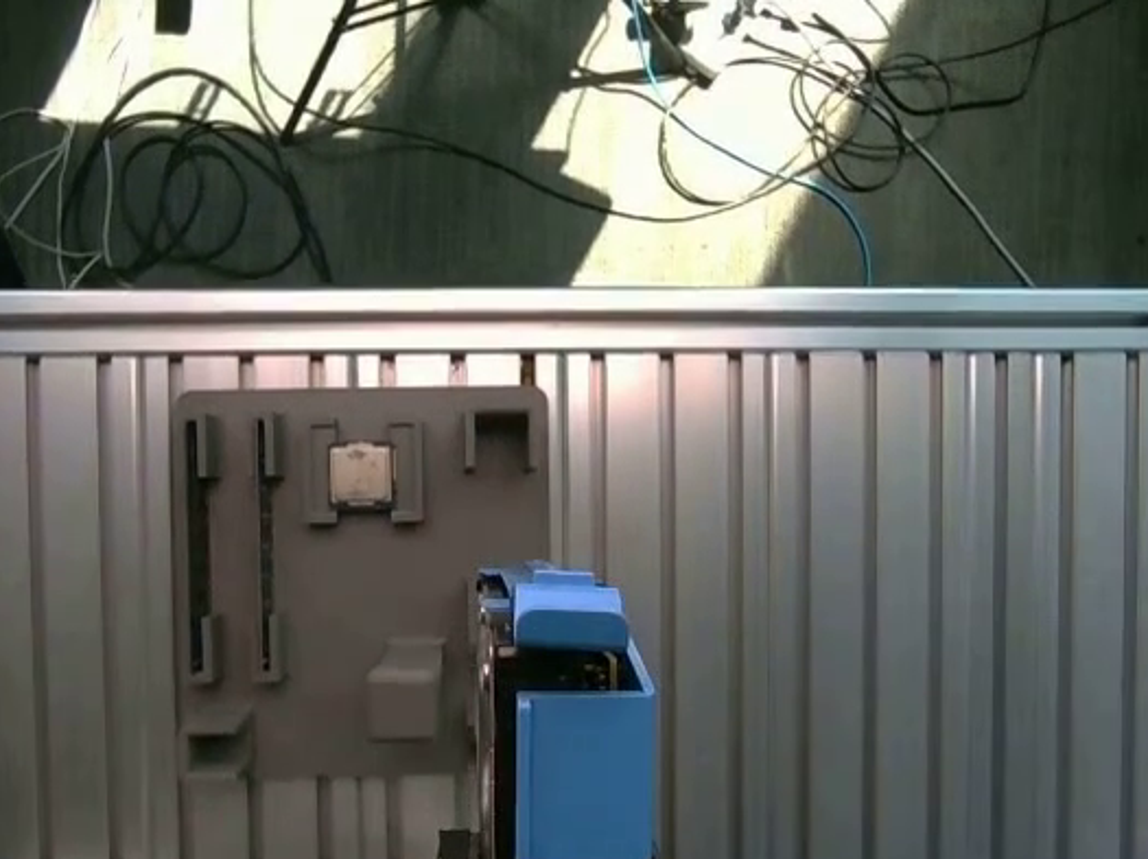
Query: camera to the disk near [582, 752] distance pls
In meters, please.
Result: Approximately 0.117 meters.
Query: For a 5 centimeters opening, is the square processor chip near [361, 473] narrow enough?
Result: Yep.
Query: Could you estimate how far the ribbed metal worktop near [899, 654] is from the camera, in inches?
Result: About 19.9 inches.
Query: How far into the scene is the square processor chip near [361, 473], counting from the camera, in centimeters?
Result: It's about 47.1 centimeters away.
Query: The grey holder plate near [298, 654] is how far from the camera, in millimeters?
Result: Close to 485 millimeters.
